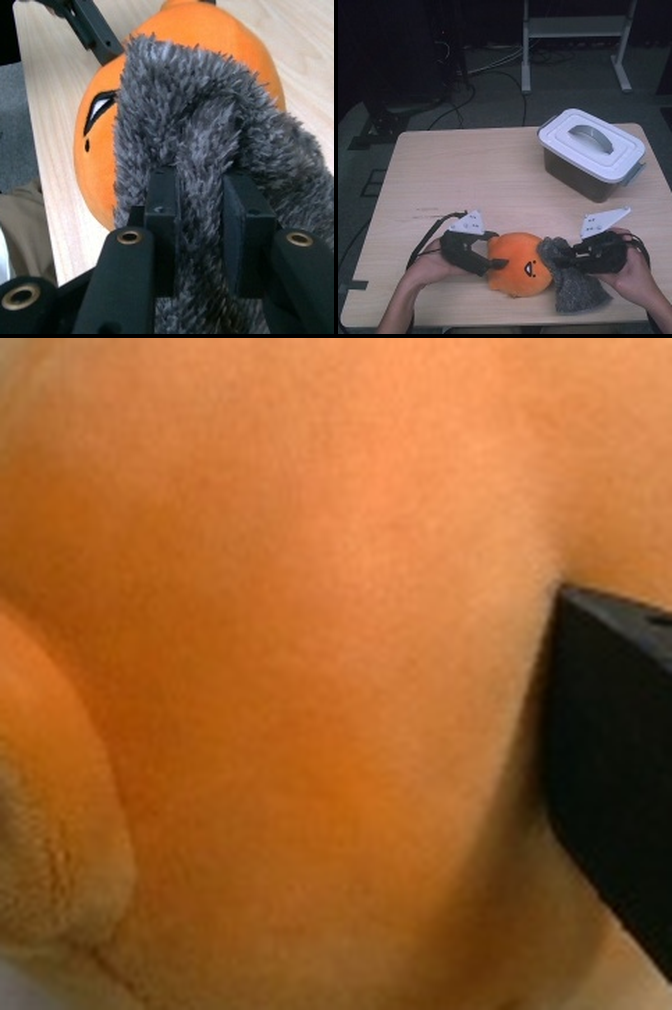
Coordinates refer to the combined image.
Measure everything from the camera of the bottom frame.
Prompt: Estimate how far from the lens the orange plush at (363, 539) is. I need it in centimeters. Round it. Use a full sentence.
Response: In this image, the depth of the orange plush at (363, 539) is roughly 9cm.

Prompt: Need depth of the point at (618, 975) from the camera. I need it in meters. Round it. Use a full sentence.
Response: Relative to the camera, the point at (618, 975) sits at a depth of 0.11m.

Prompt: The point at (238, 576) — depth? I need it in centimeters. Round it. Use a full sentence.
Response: Measured from the camera, the point at (238, 576) is 9cm away.

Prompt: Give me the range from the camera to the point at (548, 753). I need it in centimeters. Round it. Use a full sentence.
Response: From where the picture was taken, the point at (548, 753) is about 10cm away.

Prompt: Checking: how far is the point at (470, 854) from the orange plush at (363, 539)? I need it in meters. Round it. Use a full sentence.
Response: The distance from the point at (470, 854) to the orange plush at (363, 539) is 0.03m.

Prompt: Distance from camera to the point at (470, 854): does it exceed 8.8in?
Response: no

